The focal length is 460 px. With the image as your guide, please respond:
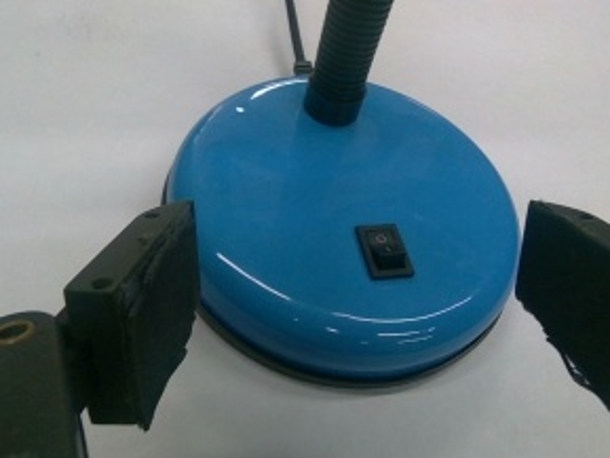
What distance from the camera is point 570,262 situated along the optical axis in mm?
85

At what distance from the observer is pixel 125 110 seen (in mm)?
216

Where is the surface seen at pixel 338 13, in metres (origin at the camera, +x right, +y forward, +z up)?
(0.012, 0.165, 0.078)

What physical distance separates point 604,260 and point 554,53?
0.30 meters

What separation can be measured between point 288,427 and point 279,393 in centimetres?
1.1

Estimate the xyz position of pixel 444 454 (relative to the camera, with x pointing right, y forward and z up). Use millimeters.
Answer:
(45, 146, -72)

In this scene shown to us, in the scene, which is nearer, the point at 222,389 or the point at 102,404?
the point at 102,404

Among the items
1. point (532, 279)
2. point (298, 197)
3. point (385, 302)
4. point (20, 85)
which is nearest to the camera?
point (532, 279)

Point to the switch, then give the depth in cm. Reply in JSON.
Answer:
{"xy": [383, 252], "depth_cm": 15.5}

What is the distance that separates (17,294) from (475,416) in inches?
6.30

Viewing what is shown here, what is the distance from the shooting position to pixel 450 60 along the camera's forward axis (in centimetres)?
29.1

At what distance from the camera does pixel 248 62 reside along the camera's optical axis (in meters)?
0.25

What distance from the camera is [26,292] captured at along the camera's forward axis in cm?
15.6

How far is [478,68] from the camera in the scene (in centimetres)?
28.9

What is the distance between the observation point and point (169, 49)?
250 millimetres

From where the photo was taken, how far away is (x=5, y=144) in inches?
7.58

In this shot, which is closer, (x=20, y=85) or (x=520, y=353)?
(x=520, y=353)

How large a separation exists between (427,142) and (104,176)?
0.14 metres
